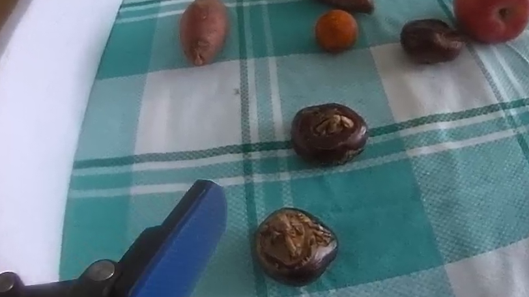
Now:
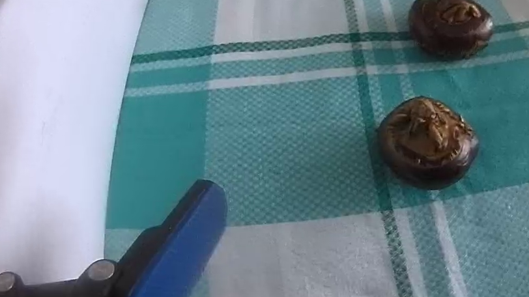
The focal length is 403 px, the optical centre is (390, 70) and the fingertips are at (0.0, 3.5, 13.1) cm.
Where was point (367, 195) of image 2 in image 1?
[247, 287]
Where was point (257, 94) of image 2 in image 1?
[167, 200]
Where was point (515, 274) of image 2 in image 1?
out of view
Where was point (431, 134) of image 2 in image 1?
[287, 244]
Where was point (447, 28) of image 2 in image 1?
[318, 141]
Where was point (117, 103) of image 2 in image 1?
[62, 203]
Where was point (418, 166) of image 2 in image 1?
[276, 270]
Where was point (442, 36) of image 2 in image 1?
[314, 148]
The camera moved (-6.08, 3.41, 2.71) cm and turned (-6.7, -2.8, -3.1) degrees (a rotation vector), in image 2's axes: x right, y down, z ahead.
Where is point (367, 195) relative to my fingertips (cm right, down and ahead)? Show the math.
In image 1: (247, 287)
Lens distortion: too large to triangulate
Depth ≈ 16.7 cm
Right of the camera ≈ -1.0 cm
Down from the camera ≈ 5.4 cm
Offset = (right, down, depth) − fingertips = (-1.0, 5.4, 16.7) − (0.0, 3.5, 13.1) = (-1.0, 1.9, 3.6) cm
Between the fingers? no
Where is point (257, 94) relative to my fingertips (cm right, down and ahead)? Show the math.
In image 1: (167, 200)
Lens distortion: too large to triangulate
Depth ≈ 19.2 cm
Right of the camera ≈ -6.6 cm
Down from the camera ≈ 1.2 cm
Offset = (right, down, depth) − fingertips = (-6.6, 1.2, 19.2) − (0.0, 3.5, 13.1) = (-6.6, -2.3, 6.1) cm
Between the fingers? no
